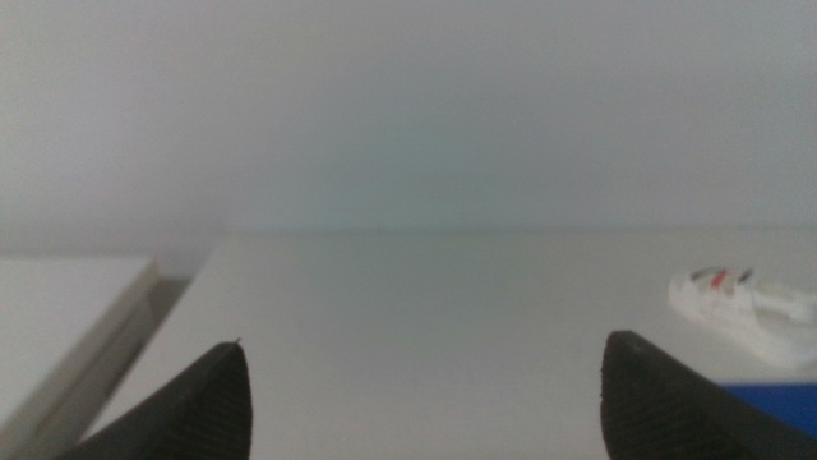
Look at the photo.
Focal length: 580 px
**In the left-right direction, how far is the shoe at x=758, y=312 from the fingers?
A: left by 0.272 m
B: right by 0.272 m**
B: right by 0.272 m

